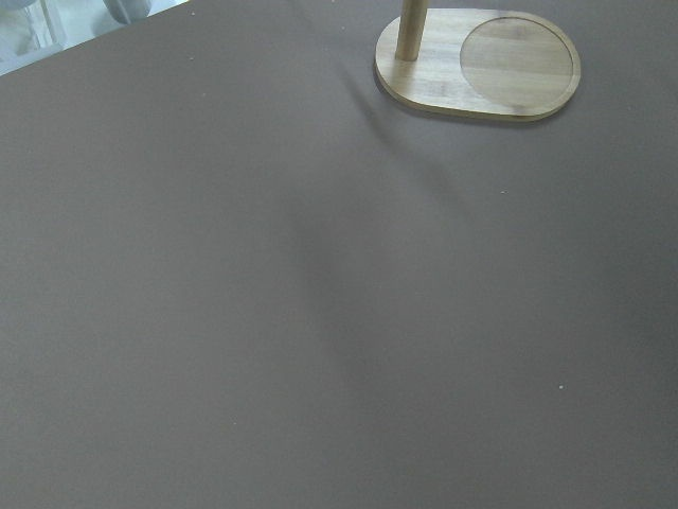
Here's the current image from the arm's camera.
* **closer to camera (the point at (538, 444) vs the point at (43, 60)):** point at (538, 444)
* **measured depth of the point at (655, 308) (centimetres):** 44.9
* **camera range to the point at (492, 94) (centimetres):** 51.3
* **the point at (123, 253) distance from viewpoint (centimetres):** 47.0
